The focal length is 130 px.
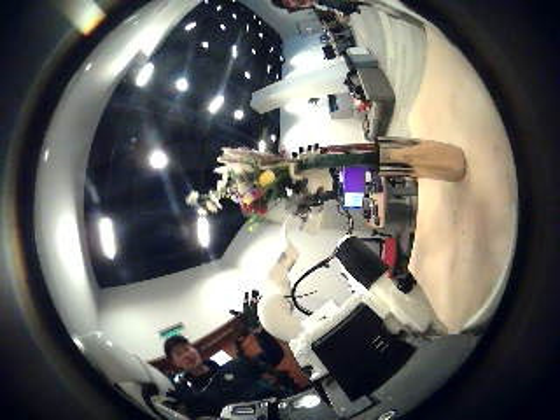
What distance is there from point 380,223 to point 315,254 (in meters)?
1.407

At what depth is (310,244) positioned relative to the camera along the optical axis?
245.6cm

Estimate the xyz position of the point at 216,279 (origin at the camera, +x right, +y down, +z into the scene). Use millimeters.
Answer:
(-1180, 1423, 2281)

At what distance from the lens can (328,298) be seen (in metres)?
1.693

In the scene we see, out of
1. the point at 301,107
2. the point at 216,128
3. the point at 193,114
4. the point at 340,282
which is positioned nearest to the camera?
the point at 340,282

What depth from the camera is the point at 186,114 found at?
2.155 meters

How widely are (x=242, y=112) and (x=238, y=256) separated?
4.111 m

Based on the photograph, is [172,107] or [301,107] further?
[301,107]

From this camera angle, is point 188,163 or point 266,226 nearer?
point 188,163

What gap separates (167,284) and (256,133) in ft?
15.589

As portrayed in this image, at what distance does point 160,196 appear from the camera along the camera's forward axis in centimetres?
204.5

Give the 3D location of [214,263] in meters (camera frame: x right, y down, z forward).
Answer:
(-1.461, 1.339, 2.832)

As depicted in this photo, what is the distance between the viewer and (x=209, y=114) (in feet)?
8.618

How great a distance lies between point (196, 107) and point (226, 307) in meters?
4.019

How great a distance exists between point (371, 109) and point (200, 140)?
12.637ft

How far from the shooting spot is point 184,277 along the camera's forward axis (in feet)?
6.890

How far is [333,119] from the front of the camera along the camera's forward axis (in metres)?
3.617

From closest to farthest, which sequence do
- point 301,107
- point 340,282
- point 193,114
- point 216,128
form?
point 340,282 → point 193,114 → point 216,128 → point 301,107

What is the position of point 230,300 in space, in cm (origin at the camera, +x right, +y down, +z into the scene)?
(-73.1, 148.6, 177.7)

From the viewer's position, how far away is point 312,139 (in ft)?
13.226

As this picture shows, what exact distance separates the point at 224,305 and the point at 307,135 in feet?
16.306

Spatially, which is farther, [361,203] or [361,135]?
[361,135]

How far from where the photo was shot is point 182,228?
98.35 inches
